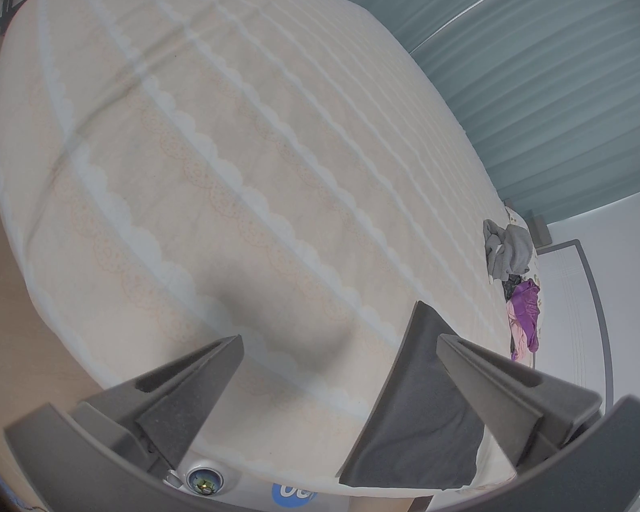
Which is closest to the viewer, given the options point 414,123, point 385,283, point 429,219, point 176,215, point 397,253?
point 176,215

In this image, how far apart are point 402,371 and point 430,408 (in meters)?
0.08

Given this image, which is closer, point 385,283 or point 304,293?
point 304,293

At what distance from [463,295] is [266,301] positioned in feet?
1.11

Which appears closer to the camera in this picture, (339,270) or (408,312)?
(339,270)

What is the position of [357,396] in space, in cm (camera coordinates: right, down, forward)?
(2.9, 12.1, 16.0)

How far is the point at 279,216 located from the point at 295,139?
0.09 meters

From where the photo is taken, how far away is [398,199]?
259 mm

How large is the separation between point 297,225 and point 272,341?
0.291 feet

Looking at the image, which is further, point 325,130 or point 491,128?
point 491,128

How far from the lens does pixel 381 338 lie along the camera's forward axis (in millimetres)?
190

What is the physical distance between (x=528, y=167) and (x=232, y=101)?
1807mm

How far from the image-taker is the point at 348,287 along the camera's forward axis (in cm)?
18.2

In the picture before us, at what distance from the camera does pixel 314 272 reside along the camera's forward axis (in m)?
0.17

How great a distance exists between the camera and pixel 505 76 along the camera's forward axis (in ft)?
2.27

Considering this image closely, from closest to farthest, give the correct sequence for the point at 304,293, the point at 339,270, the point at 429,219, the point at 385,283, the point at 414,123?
1. the point at 304,293
2. the point at 339,270
3. the point at 385,283
4. the point at 429,219
5. the point at 414,123

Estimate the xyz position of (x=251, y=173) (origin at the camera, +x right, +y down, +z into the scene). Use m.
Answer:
(-0.054, -0.063, 0.153)

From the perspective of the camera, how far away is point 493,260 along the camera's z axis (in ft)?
1.40

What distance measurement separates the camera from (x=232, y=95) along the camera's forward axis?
0.506ft

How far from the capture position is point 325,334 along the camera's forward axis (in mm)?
158

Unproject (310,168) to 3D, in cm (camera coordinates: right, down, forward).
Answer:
(-1.0, -8.1, 18.7)

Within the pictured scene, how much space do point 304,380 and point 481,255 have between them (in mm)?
509

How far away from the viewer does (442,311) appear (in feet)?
0.87
